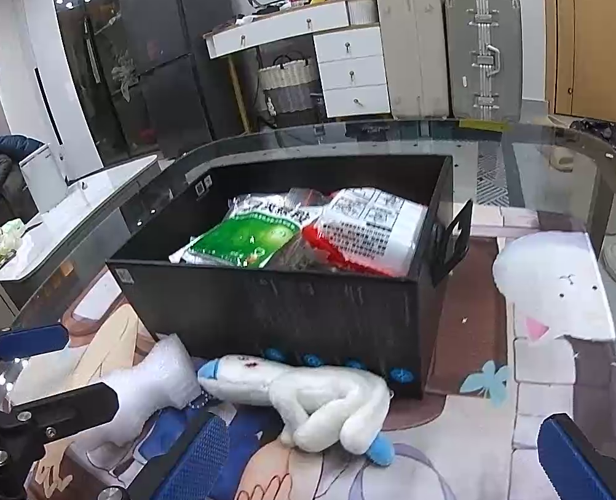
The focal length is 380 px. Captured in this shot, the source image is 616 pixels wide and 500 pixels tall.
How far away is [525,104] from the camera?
1853mm

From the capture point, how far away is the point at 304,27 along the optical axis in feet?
5.57

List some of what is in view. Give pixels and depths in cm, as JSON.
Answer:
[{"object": "red-and-white packet", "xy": [366, 231], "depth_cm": 17.1}, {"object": "green packet", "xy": [243, 241], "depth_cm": 20.0}, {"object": "white-and-blue plush toy", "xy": [305, 400], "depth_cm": 14.6}, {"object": "black box", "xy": [305, 311], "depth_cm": 15.3}]

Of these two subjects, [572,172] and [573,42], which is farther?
[573,42]

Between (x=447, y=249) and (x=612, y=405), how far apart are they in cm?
11.5

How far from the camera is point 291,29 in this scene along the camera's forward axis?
5.652 ft

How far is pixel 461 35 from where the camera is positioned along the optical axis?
56.28 inches

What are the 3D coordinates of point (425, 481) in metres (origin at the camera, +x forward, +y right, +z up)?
(0.128, 0.045, -0.095)

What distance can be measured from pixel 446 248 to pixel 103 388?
173mm

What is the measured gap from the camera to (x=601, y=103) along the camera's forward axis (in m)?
1.63

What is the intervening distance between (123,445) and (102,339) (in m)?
0.11

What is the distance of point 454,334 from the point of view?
19.0cm

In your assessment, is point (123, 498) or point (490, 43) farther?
point (490, 43)

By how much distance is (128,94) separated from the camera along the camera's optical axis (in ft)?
7.70

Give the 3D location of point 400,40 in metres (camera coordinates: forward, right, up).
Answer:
(1.574, 0.380, 1.019)

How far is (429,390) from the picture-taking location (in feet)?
0.54

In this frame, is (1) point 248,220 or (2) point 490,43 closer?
(1) point 248,220
